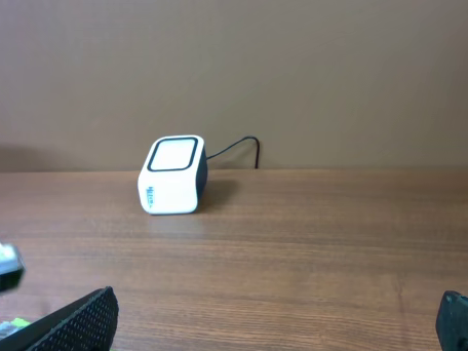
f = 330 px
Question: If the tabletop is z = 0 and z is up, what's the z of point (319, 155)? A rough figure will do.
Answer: Relative to the tabletop, the height of point (319, 155) is 2 cm.

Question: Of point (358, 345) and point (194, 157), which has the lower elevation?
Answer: Of point (358, 345) and point (194, 157), point (358, 345) is lower.

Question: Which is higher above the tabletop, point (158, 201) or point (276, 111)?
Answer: Of point (158, 201) and point (276, 111), point (276, 111) is higher.

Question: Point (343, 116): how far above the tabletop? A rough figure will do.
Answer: Measured up from the tabletop, point (343, 116) is at 9 cm.

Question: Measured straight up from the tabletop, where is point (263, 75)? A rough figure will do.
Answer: Relative to the tabletop, the height of point (263, 75) is 17 cm.

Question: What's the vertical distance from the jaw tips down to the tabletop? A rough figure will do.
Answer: To bring its tips level with the tabletop, the hand must descend 18 cm.

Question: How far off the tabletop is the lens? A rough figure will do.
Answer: The camera is 26 cm above the tabletop.

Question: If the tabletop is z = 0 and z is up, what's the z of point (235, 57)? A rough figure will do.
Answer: Point (235, 57) is 20 cm above the tabletop.

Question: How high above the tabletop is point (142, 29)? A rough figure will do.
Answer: Measured up from the tabletop, point (142, 29) is at 26 cm.

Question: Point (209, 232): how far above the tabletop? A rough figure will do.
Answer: Point (209, 232) is 0 cm above the tabletop.

